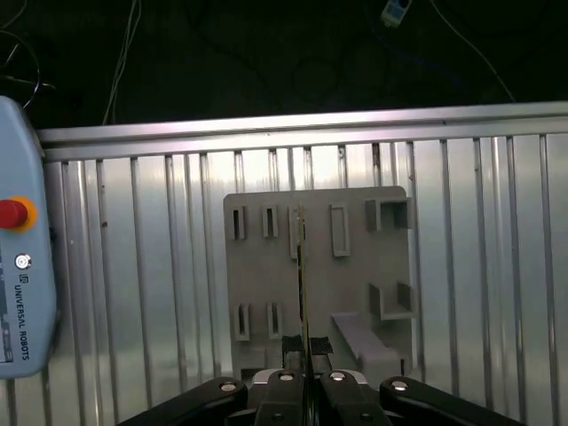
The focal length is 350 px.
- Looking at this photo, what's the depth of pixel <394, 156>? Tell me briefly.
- I'd say 40.8 centimeters.
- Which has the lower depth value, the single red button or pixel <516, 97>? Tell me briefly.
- The single red button is closest.
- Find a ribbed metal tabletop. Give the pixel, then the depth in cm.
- <134, 294>, 40.2 centimeters
